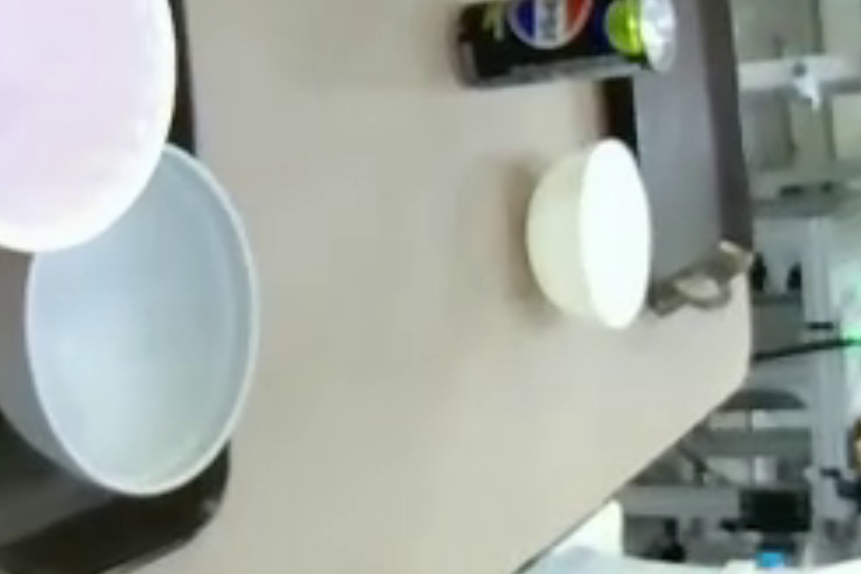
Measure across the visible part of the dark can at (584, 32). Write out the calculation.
Real size ≈ 12.4 cm
Endpoints: (456, 49), (675, 20)
Size in the image = √((675 - 456)² + (49 - 20)²) = 221 px
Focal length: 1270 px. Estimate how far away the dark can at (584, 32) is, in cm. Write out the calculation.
Depth = focal length · real size / size in the image = 1270 · 12.4 / 221 = 71.3 cm
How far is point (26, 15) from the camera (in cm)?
33.7
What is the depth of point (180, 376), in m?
0.448
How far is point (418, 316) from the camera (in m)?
0.666
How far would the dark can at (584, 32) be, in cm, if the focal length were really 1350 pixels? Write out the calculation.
Depth = focal length · real size / size in the image = 1350 · 12.4 / 221 = 75.7 cm
